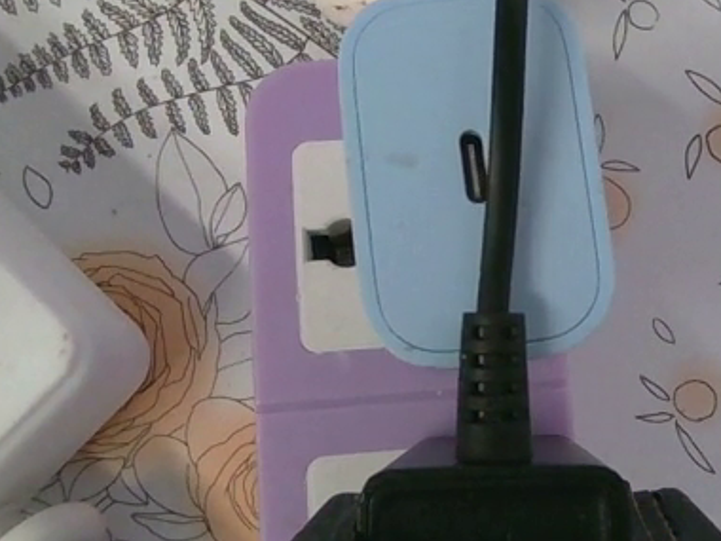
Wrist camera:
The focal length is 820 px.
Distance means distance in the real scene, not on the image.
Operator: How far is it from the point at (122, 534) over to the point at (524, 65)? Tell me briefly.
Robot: Just about 11.8cm.
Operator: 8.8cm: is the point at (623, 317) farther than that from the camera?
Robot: yes
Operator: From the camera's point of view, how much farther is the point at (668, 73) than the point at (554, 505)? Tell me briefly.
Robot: It's 8.5cm farther away.
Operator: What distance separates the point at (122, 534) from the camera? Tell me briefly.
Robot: About 15.9cm.
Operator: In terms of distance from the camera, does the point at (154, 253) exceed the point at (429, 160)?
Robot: yes
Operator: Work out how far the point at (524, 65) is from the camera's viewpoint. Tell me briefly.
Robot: The camera is 8.4cm from the point at (524, 65).
